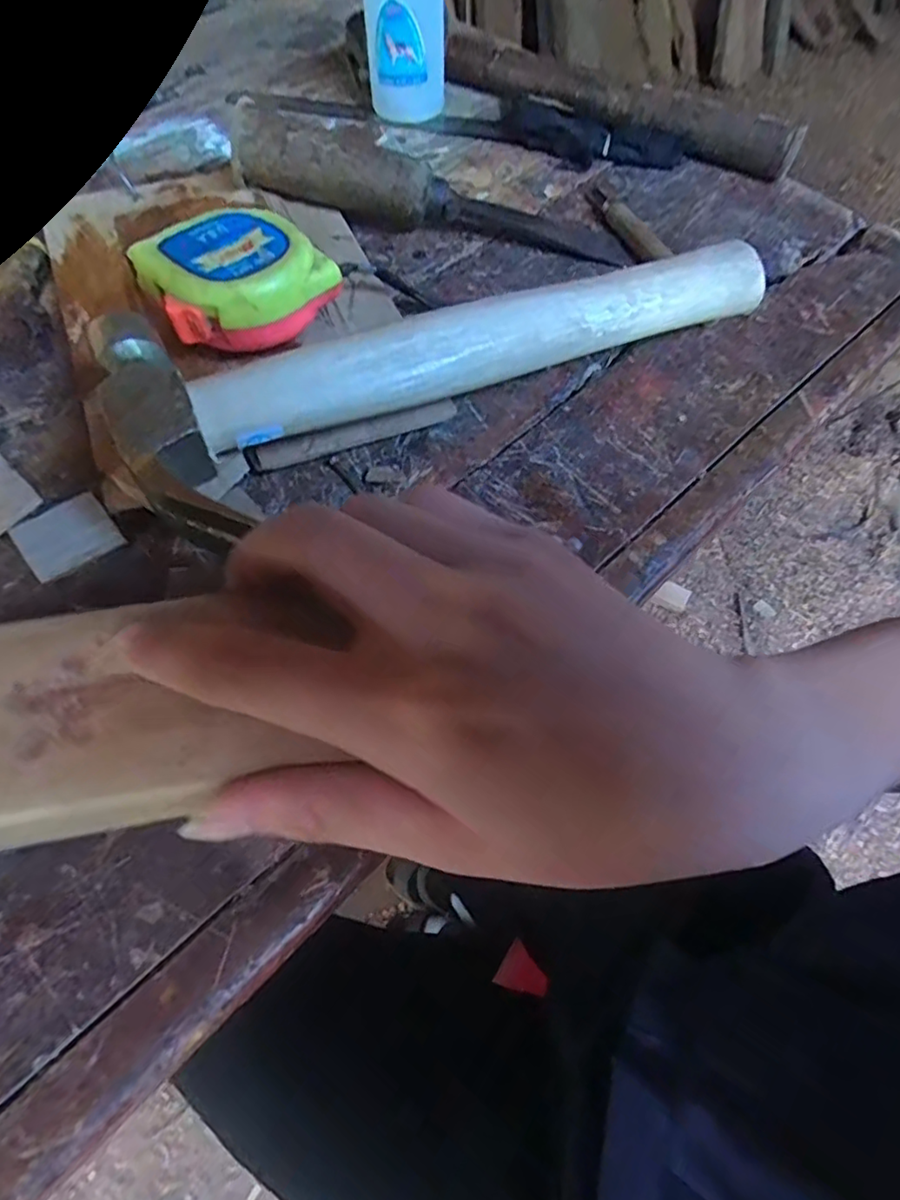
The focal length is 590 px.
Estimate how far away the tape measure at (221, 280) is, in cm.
26.0
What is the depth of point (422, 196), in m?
0.31
